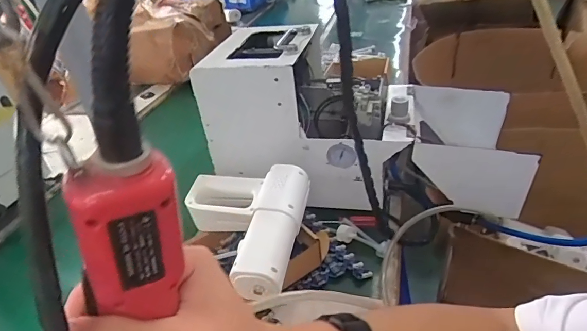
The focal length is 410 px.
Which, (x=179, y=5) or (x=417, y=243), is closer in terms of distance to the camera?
(x=417, y=243)

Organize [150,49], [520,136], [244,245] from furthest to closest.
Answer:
[150,49] > [520,136] > [244,245]

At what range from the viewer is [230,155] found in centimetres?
71.5

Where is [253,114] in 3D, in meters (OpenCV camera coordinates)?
(-0.064, -0.082, 0.652)

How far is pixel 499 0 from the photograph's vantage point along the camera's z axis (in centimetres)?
203.3

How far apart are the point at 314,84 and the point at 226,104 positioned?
17.0 centimetres

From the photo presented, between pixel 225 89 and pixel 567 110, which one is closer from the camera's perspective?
pixel 225 89

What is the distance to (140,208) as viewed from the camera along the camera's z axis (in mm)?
154

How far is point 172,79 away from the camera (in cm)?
140.3

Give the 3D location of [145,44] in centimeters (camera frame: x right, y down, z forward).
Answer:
(-47.9, -39.1, 131.7)

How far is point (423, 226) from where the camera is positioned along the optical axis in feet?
1.959

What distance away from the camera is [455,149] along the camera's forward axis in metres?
0.608

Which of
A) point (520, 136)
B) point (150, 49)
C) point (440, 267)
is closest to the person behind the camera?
point (520, 136)

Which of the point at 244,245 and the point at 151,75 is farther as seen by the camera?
the point at 151,75

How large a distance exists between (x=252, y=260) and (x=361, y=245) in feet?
0.724

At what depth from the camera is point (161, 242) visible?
168mm

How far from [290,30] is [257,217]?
1.227ft

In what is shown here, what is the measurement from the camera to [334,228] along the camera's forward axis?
2.271 feet

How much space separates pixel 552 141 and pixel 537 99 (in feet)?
0.530

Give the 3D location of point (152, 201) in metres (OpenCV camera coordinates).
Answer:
(-0.054, 0.014, 0.156)

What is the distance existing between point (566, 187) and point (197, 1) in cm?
131.0

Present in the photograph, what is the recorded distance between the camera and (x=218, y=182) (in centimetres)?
65.0

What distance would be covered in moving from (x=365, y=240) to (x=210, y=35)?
1.069m
